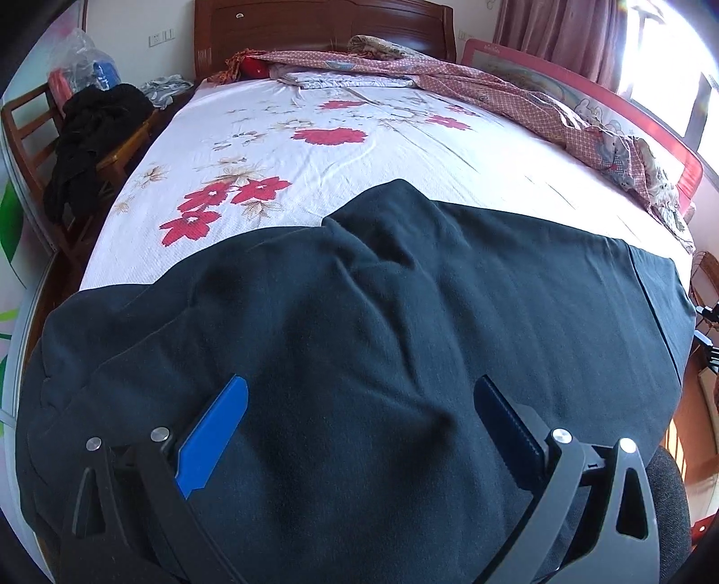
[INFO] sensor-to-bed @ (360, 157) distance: 0.300 m
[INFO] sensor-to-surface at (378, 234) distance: 0.159 m
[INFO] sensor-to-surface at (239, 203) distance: 0.225 m
